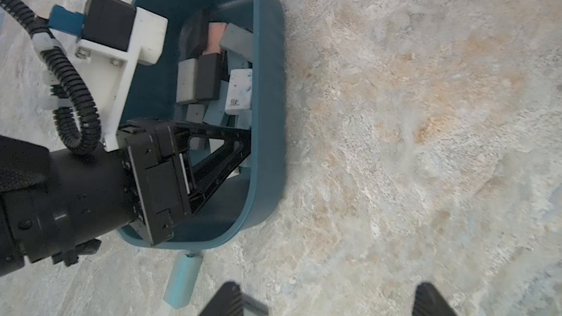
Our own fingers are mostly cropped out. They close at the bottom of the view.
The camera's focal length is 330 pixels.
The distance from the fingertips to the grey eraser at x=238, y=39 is 28 cm.
